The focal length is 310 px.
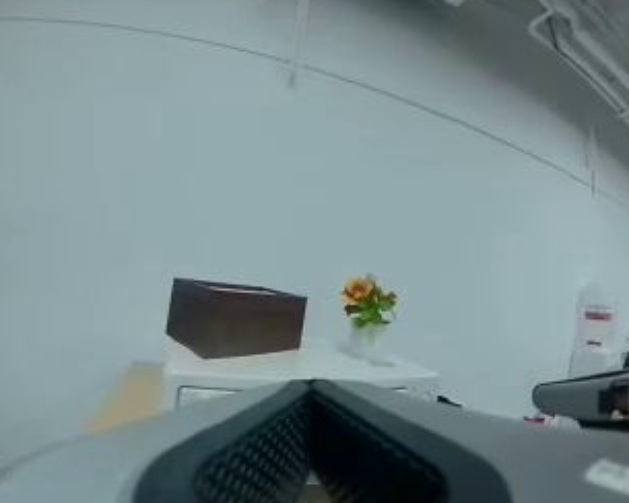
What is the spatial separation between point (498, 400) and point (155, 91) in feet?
7.929

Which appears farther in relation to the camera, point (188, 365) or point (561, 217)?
point (561, 217)

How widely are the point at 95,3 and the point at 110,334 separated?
1.551m

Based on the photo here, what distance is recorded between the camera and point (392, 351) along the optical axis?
4.615 feet

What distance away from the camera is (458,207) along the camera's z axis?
156.9 cm

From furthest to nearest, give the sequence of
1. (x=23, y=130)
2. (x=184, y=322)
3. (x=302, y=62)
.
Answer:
(x=302, y=62) > (x=23, y=130) > (x=184, y=322)

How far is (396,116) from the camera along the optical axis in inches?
58.49

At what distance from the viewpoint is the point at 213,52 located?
1.217m

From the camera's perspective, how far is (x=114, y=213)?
106.8 cm

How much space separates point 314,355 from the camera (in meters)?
0.531

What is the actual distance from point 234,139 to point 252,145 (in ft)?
0.272

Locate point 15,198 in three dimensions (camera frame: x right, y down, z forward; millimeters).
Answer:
(-1194, -194, 932)

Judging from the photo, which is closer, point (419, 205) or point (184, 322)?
point (184, 322)

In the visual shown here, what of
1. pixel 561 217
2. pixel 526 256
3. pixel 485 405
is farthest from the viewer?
pixel 561 217

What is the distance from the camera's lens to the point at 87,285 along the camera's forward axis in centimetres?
102.4

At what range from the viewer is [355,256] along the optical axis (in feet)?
4.490

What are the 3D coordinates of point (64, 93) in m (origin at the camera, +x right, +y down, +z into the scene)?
(-1.064, -0.664, 1.004)

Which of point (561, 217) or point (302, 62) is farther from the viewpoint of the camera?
point (561, 217)

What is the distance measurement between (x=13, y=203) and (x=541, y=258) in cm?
282.4

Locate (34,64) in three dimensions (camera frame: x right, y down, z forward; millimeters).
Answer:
(-1256, -824, 950)

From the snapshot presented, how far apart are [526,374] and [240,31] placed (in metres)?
2.551

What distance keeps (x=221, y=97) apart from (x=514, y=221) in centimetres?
176.0

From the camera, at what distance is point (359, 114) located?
1.421 m
